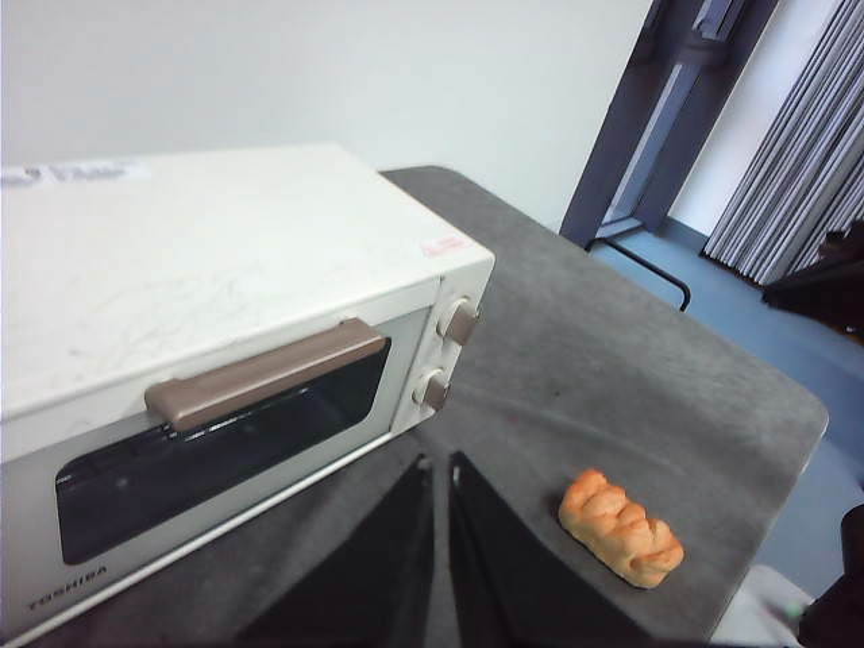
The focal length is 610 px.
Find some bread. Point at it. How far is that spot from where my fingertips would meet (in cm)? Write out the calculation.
Where the fingertips would meet: at (447, 471), depth: about 12.3 cm
Bread: at (637, 546), depth: about 50.4 cm
Forward = object depth - fingertip depth = 50.4 - 12.3 = 38.1 cm
Right of the fingertips: about 15.9 cm
Down from the fingertips: about 15.2 cm
Distance = sqrt(forward^2 + right^2 + down^2) = sqrt(38.1^2 + 15.9^2 + 15.2^2) = 44.0 cm
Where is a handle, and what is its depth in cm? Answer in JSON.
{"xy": [199, 398], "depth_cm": 29.4}
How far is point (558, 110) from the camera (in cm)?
142.5
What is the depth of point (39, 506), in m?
0.291
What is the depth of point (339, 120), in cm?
93.4
